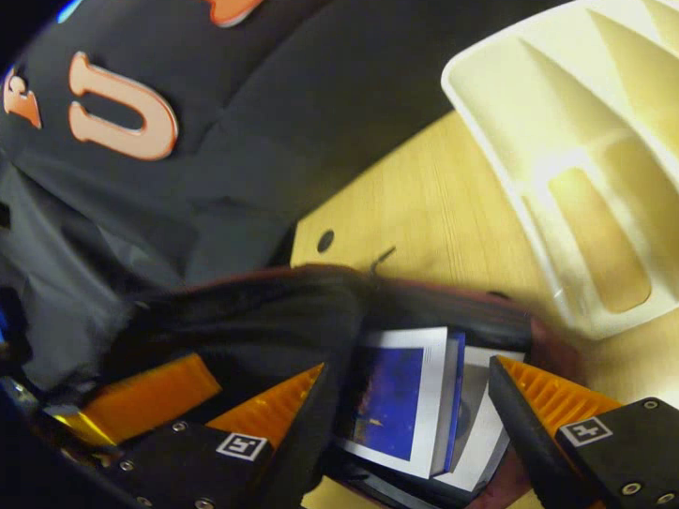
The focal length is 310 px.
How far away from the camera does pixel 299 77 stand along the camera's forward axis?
353 millimetres

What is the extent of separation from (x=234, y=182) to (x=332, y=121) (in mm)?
269

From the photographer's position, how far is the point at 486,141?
0.158 meters

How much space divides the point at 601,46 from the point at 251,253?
804 millimetres

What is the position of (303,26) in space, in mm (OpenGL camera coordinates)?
(-63, 311, -272)

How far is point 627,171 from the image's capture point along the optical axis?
178 mm

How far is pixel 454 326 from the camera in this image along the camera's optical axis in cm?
24.7

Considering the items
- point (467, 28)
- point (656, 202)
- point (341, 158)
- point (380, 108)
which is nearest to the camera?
point (656, 202)

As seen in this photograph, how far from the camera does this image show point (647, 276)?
5.76 inches

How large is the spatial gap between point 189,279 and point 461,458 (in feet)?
2.441

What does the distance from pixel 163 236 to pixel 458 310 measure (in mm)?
758

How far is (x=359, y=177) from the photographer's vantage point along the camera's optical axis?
0.596 m

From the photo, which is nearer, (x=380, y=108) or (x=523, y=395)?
(x=523, y=395)

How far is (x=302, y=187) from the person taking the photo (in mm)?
615

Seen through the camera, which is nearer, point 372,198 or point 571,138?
point 571,138

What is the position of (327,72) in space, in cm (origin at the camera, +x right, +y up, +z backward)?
(-2.9, 27.8, -34.7)

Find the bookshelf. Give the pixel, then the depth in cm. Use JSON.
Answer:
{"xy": [640, 149], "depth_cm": 16.7}

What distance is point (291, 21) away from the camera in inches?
10.28
